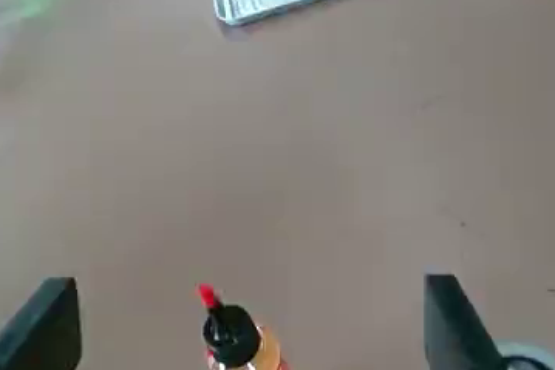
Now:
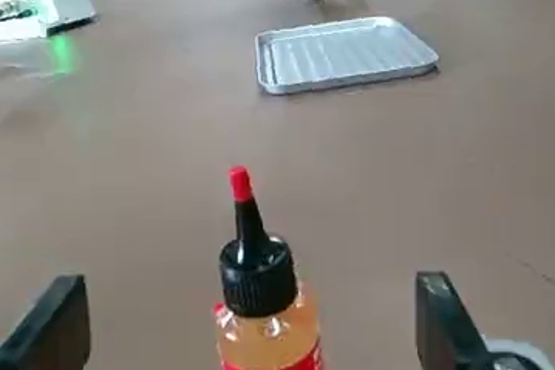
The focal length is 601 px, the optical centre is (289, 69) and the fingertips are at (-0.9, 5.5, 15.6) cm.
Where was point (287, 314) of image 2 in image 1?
[256, 357]
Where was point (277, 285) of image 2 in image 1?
[245, 346]
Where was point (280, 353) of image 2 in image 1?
out of view
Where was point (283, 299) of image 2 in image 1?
[251, 351]
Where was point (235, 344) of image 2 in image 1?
out of view
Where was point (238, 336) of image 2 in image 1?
out of view
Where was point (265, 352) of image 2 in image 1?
out of view
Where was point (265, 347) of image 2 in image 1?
out of view
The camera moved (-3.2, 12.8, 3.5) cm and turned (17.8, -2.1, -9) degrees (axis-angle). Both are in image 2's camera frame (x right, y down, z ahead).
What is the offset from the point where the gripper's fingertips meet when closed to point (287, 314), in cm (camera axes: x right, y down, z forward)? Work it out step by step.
Same point in image 1: (256, 357)
Lens distortion: small
With the camera's turn undone = (256, 357) rotated by (-17.8, 2.1, 9) degrees = (201, 625)
Parallax in y = 625 - 314 = 311 px
Pixels from centre = 625 - 69 = 556 px
Depth = (focal length * move down - pixels from centre * move ahead) / parallax = (601 * 12.8 - 556 * 3.5) / 311 = (7692.8 - 1946) / 311 = 5746.8 / 311 = 18.5 cm
Right of the camera = (x - centre x) * depth / focal length = (287 - 289) * 18.5 / 601 = -0.1 cm
Down from the camera = (y - centre y) * depth / focal length = (314 - 69) * 18.5 / 601 = 7.5 cm
From the fingertips = (right, down, depth) - fingertips = (-0.1, 7.5, 18.5) - (-0.9, 5.5, 15.6) = (0.8, 2.0, 2.9) cm
Between the fingers? no
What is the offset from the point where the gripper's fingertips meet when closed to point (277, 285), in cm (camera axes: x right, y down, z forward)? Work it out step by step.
Same point in image 1: (245, 346)
Lens distortion: small
With the camera's turn undone = (245, 346) rotated by (-17.8, 2.1, 9) degrees = (190, 606)
Parallax in y = 606 - 285 = 321 px
Pixels from centre = 606 - 69 = 537 px
Depth = (focal length * move down - pixels from centre * move ahead) / parallax = (601 * 12.8 - 537 * 3.5) / 321 = (7692.8 - 1879.5) / 321 = 5813.3 / 321 = 18.1 cm
Right of the camera = (x - centre x) * depth / focal length = (277 - 289) * 18.1 / 601 = -0.4 cm
Down from the camera = (y - centre y) * depth / focal length = (285 - 69) * 18.1 / 601 = 6.5 cm
From the fingertips = (right, down, depth) - fingertips = (-0.4, 6.5, 18.1) - (-0.9, 5.5, 15.6) = (0.5, 1.0, 2.5) cm
Between the fingers? no
